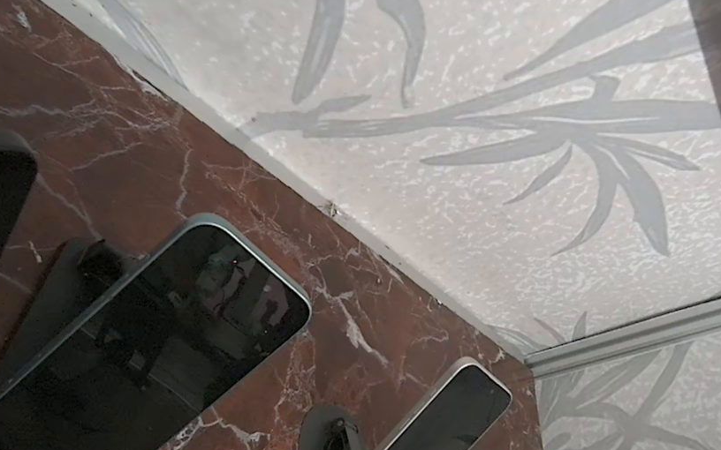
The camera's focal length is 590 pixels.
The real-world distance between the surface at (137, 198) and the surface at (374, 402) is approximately 10.4 in.
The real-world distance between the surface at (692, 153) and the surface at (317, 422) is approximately 17.2 in.
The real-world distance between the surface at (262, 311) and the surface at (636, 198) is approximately 19.9 in.
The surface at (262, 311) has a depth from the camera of 10.5 in.
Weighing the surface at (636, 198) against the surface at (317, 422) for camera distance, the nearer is the surface at (317, 422).
